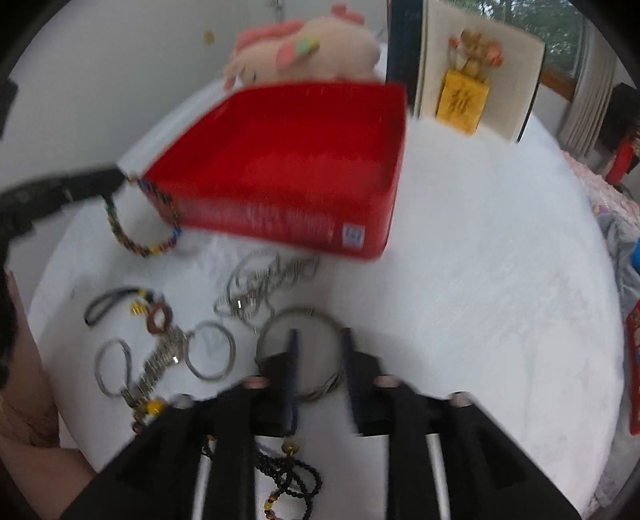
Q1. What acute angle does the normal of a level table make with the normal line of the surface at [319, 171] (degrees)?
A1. 0

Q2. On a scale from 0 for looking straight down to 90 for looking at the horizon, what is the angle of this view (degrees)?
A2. 32

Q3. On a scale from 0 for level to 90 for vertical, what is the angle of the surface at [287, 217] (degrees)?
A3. 89

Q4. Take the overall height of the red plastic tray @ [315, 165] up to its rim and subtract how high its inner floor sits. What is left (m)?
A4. 0.065

